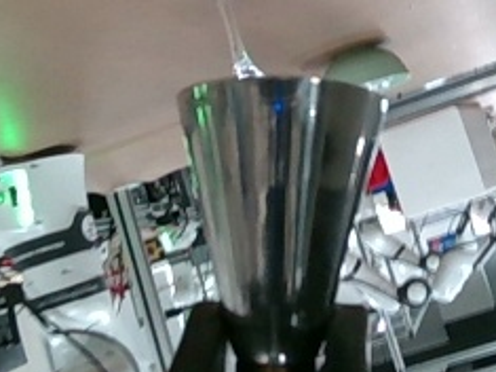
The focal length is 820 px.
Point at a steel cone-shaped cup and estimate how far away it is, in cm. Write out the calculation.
Position in the image: (281, 146)
Endpoints: (282, 79), (282, 364)
Span in the image = 364 - 79 = 285 px
True span ≈ 4.8 cm
Distance = focal length · true span / span in the image = 820 · 4.8 / 285 = 13.8 cm
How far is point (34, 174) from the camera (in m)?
1.12
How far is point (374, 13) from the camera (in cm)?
98.9
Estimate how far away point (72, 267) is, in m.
1.14
